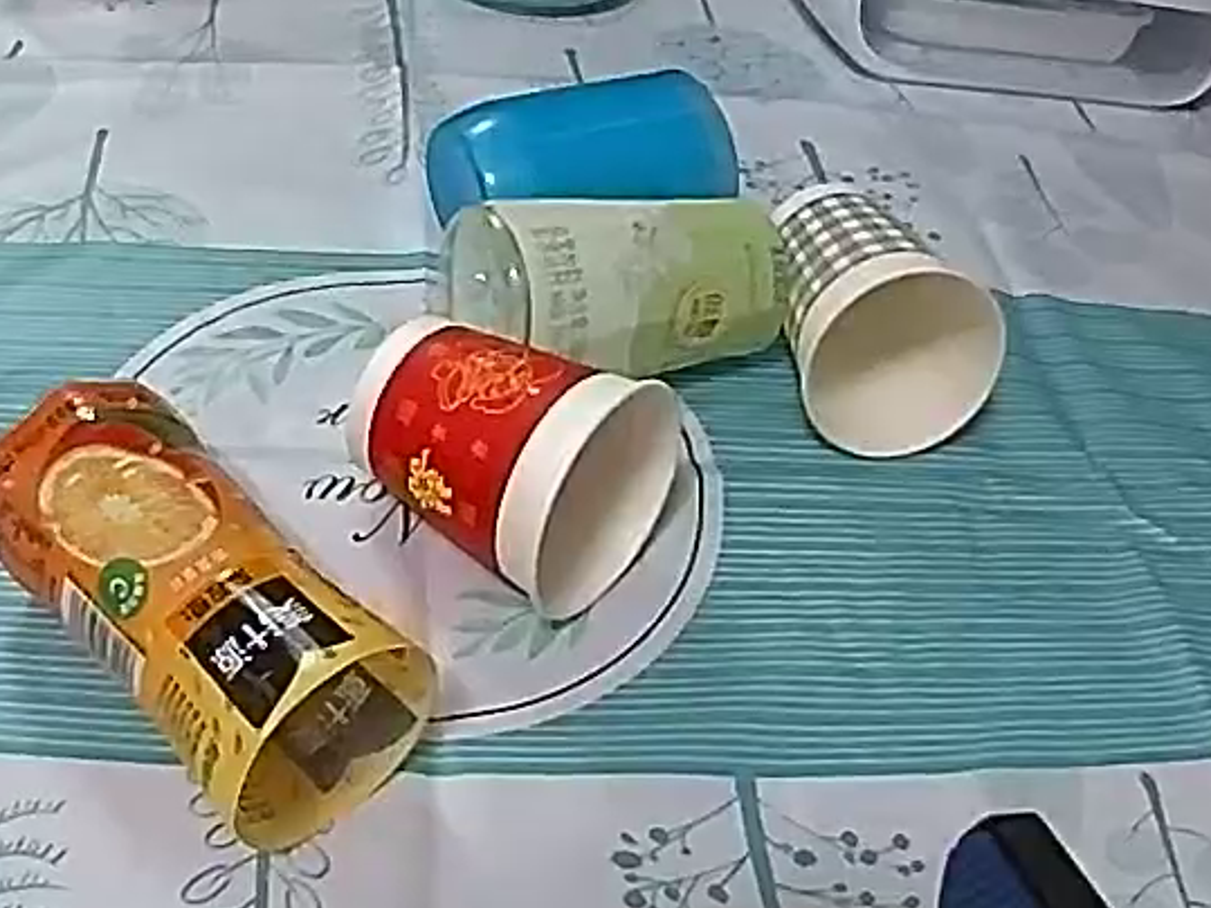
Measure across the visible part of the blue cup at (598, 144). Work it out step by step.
Actual span ≈ 11.4 cm
Endpoints: (422, 167), (730, 128)
Span in the image = √((730 - 422)² + (167 - 128)²) = 310 px
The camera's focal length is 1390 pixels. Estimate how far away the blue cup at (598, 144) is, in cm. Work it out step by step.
Distance = focal length · actual span / span in the image = 1390 · 11.4 / 310 = 51.1 cm
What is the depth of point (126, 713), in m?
0.36
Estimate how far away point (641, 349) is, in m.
0.44
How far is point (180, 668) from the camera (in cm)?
31.3
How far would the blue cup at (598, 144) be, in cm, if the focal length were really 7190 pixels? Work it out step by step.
Distance = focal length · actual span / span in the image = 7190 · 11.4 / 310 = 264.4 cm
